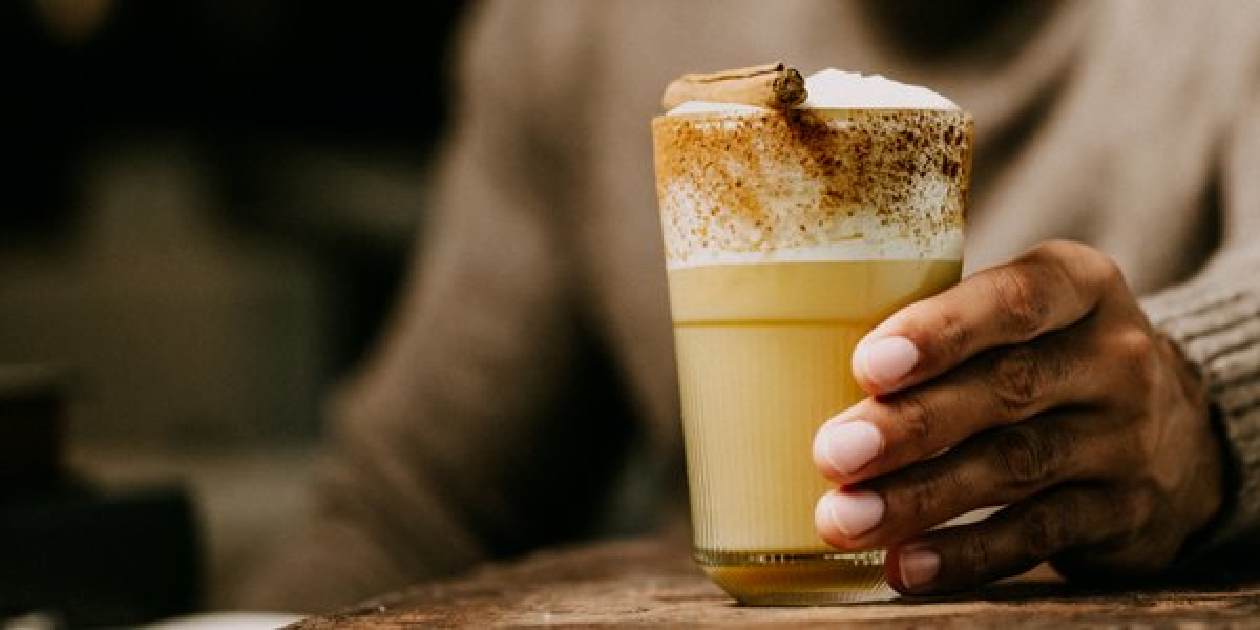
The vector from the cinnamon stick located at (740, 87) to the creamy yellow drink located at (792, 309) has a length of 62 millimeters.
The cinnamon stick has a depth from the camera of 652 millimeters.
The image puts the surface at (1227, 383) at a depth of 721 millimeters.
Between the surface at (843, 131) and the surface at (1011, 389), the distance is 82 millimeters.
